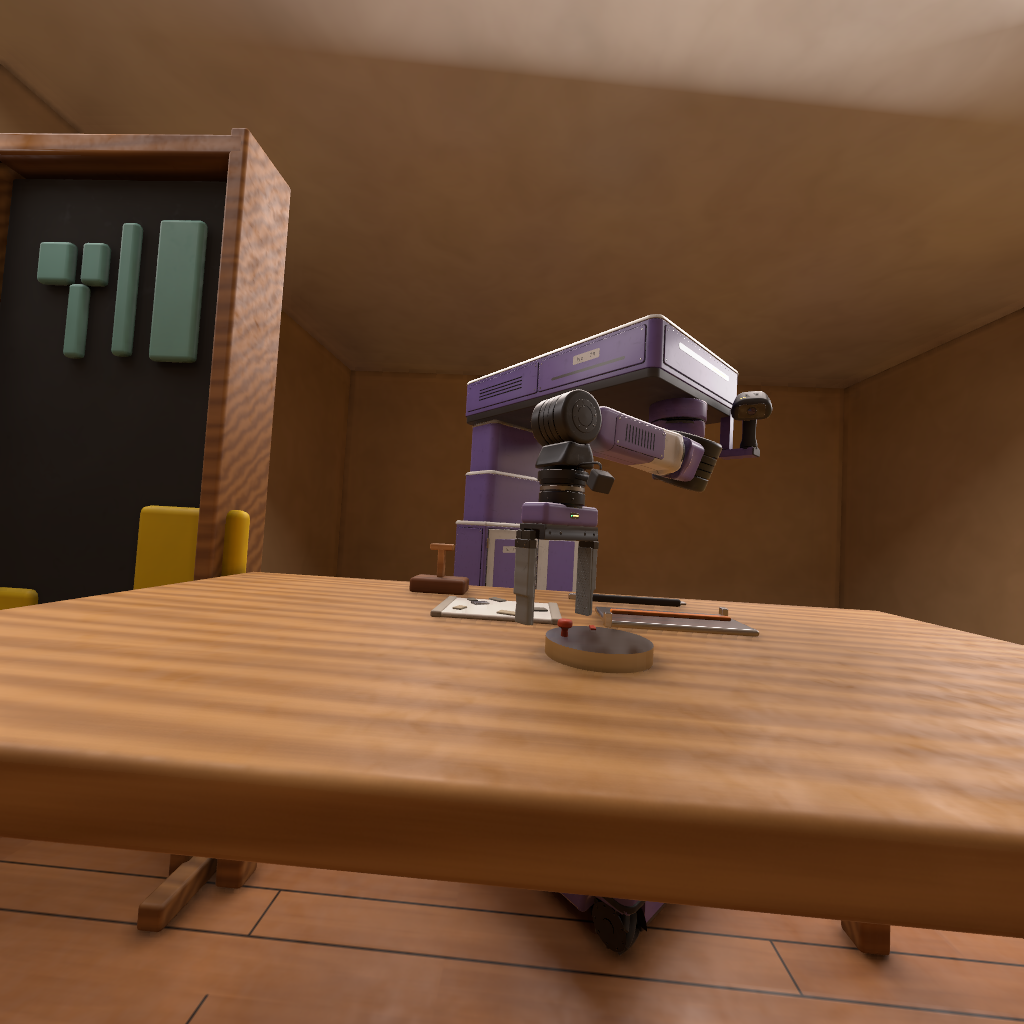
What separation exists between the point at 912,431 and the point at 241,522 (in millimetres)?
5606

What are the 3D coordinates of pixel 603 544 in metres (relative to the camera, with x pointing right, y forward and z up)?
(1.120, 5.173, -0.398)

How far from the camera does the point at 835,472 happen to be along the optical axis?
5.073 meters

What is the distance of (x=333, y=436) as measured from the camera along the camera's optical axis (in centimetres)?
505.3

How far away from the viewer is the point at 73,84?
1927mm

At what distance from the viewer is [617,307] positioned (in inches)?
140.37

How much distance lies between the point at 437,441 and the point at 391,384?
950mm

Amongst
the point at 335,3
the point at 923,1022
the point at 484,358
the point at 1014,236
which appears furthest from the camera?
the point at 484,358

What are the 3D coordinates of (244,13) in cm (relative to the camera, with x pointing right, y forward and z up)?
(-102.3, 161.7, 190.7)

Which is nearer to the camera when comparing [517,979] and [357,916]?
[517,979]

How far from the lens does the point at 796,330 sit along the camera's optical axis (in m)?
3.784

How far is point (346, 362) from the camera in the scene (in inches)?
203.07

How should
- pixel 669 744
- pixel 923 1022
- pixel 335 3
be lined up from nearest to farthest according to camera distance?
pixel 669 744, pixel 923 1022, pixel 335 3

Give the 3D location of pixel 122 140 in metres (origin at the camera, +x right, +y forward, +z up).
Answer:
(-1.060, 1.150, 1.011)

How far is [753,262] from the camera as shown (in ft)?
9.497

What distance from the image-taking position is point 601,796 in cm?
26.1

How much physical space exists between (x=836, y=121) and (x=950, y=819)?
281.4cm

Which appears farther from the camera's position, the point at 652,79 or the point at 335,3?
the point at 652,79

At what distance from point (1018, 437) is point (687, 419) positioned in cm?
402.0

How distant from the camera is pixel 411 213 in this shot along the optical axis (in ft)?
8.574

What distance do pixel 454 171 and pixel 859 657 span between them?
9.085 ft

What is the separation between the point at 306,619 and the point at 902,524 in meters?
5.497

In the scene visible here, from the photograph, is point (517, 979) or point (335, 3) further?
point (335, 3)
